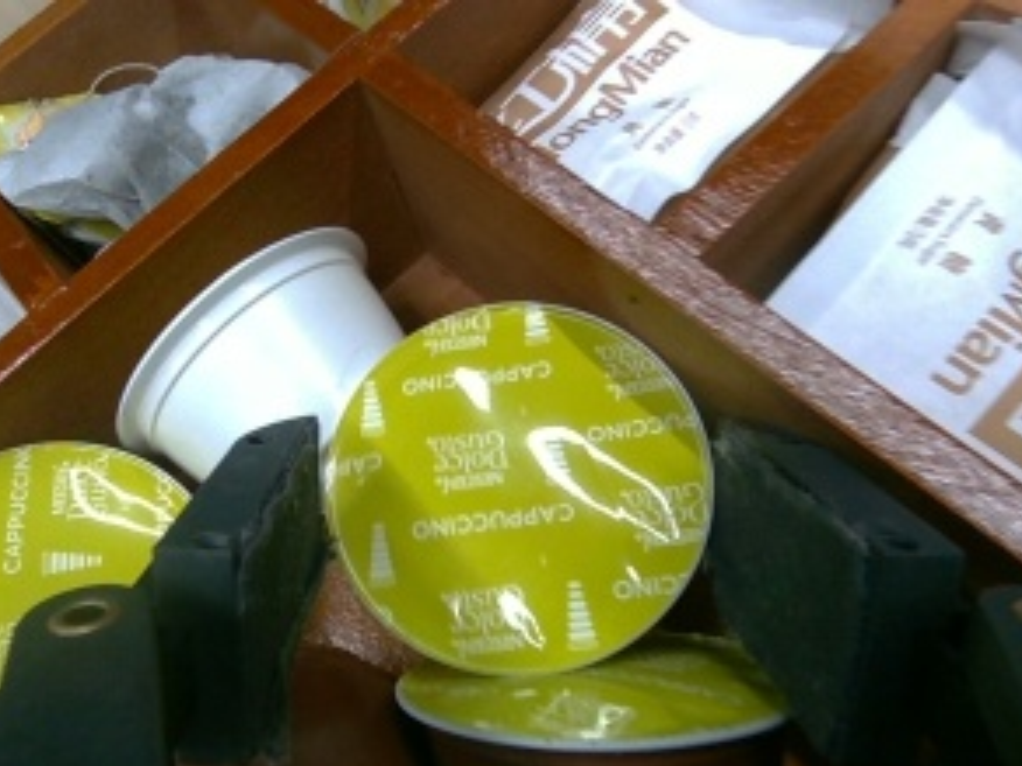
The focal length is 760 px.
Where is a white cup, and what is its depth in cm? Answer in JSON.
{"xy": [264, 358], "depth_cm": 11.0}
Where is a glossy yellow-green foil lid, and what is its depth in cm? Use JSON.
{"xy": [40, 522], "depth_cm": 11.8}
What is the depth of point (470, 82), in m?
0.136
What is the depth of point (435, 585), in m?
0.101
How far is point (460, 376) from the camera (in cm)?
11.2
